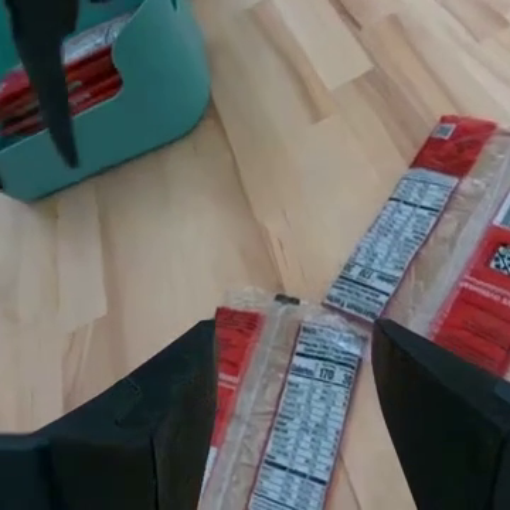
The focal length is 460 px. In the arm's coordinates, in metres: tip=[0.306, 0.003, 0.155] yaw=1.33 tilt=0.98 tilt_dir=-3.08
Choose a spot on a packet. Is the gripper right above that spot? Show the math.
Packet: at (289, 383)
Where the gripper would land: (403, 447)
Error right in the image ≈ -0.059 m
Error up in the image ≈ 0.039 m
Image right, in the arm's axes = (cos(yaw), sin(yaw)) = (cos(1.33), sin(1.33)) = (0.238, 0.971)
Image up, in the arm's axes = (-sin(yaw), cos(yaw)) = (-0.971, 0.238)
Move = error right * image right + error up * image up = -0.059 * (0.238, 0.971) + 0.039 * (-0.971, 0.238) = (-0.052, -0.048) m
Target = tip + move = (0.306, 0.003) + (-0.052, -0.048) = (0.254, -0.045) m
Distance to move = sqrt((-0.052)^2 + (-0.048)^2) = 0.071 m
Lined up (within 0.02 m)? 0.071 >= 0.02, so no
